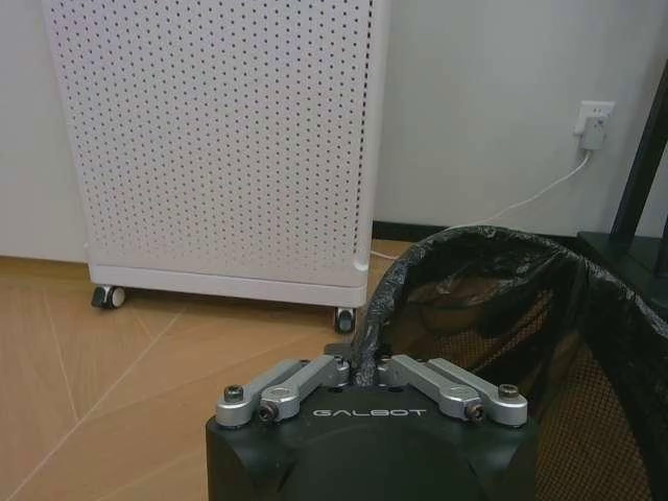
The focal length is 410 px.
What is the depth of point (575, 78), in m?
1.057
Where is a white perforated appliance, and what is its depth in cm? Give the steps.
Position in the image: (223, 119)
Edge pixels: (73, 153), (376, 153)
Size in pixels = 376 - 73 = 303 px
True size ≈ 53.3 cm
Depth = focal length × true size / size in pixels = 410 × 53.3 / 303 = 72.1 cm
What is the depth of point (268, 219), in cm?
73.0
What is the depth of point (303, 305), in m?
0.892
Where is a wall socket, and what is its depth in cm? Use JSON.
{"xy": [590, 109], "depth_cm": 107.5}
